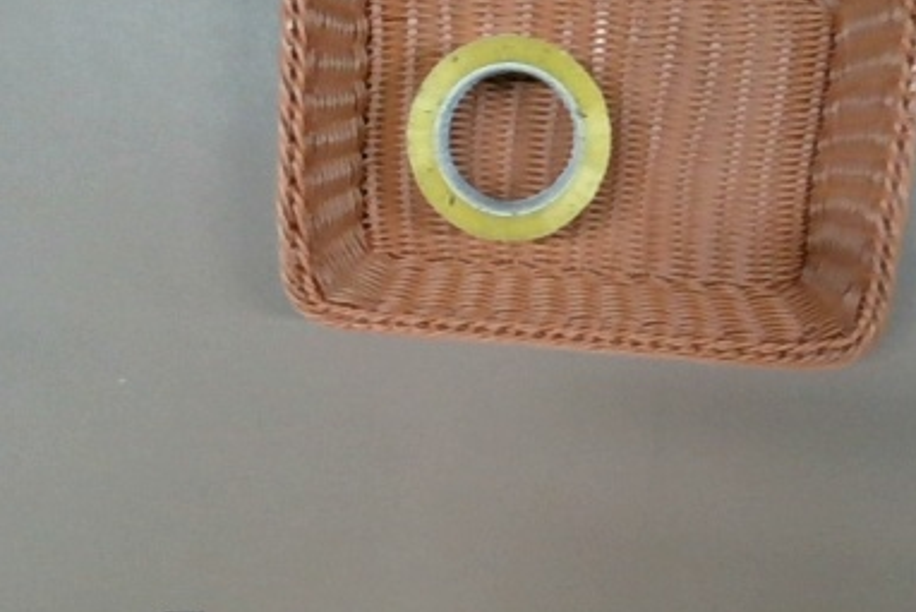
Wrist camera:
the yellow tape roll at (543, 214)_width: 11.1 centimeters.
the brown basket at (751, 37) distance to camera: 54.7 centimeters.
